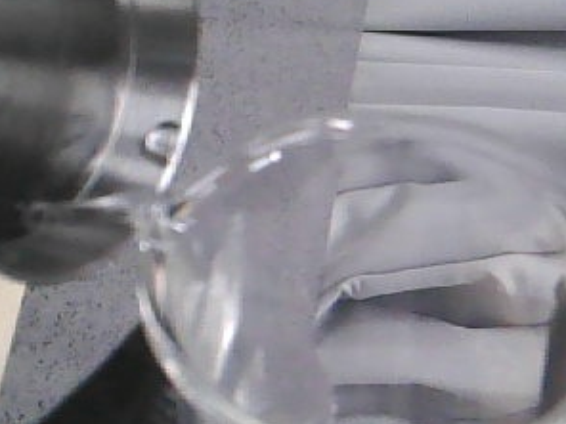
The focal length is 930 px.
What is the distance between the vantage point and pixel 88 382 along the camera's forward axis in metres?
0.096

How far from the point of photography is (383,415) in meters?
0.136

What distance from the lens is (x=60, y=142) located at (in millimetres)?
119

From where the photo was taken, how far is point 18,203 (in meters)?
0.114

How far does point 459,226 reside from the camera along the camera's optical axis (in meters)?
0.116

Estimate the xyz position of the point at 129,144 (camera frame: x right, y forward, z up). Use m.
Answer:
(-0.019, 0.122, 0.009)

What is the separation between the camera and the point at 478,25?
0.633 metres

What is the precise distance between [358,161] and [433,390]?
1.53 inches

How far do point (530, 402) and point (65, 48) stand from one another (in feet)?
0.243

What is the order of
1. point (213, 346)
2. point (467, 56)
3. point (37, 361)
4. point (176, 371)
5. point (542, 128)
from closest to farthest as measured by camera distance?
point (176, 371) → point (213, 346) → point (37, 361) → point (542, 128) → point (467, 56)

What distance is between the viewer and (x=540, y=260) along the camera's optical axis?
111 mm

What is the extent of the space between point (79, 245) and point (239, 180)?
0.021 meters

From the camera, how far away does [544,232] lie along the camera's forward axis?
0.358 feet

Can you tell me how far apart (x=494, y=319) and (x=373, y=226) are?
2.0cm

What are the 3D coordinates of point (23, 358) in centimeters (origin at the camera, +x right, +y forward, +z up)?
(-9.2, 36.1, -5.1)

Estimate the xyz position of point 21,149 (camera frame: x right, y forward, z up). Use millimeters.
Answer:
(-31, 116, 8)

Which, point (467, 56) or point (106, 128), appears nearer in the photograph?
point (106, 128)

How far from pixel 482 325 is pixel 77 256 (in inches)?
2.05

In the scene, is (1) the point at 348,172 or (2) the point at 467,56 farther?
(2) the point at 467,56

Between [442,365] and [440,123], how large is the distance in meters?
0.497

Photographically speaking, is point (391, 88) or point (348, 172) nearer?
point (348, 172)

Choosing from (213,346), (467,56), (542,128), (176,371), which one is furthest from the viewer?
(467,56)

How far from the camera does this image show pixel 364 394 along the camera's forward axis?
13.4 centimetres
